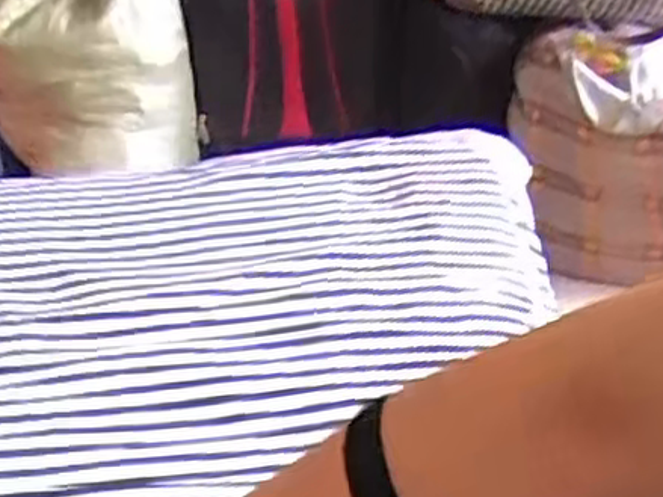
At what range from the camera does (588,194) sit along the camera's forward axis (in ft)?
5.291

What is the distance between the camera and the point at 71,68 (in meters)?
1.661

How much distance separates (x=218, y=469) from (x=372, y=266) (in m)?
0.266

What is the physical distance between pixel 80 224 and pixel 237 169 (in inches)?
7.26

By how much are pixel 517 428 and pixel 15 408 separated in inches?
20.36

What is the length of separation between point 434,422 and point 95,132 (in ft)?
4.686

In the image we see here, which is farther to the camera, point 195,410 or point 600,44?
point 600,44

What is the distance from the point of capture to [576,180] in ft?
5.303

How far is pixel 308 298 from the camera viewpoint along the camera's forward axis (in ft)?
2.873

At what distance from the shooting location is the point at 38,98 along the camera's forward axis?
170.9 centimetres

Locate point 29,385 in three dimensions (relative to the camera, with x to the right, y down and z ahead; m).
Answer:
(-0.241, 0.110, 0.814)

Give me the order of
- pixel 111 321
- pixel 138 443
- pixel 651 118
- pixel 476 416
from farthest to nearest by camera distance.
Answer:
pixel 651 118, pixel 111 321, pixel 138 443, pixel 476 416

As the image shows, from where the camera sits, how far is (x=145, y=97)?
1699 millimetres

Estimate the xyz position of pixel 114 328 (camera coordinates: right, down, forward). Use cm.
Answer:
(-18.3, 6.7, 85.8)

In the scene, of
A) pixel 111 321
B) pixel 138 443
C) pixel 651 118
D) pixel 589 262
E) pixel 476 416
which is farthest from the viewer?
pixel 589 262

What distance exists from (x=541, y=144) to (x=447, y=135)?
571mm

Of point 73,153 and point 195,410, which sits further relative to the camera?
point 73,153

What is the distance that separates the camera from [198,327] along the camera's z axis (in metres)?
0.855

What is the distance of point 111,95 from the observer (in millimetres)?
1686

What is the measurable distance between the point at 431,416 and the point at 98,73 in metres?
1.363

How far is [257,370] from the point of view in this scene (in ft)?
2.646

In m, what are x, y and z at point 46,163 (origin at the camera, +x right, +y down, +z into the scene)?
(-0.507, -0.150, 1.816)

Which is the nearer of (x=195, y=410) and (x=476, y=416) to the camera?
(x=476, y=416)
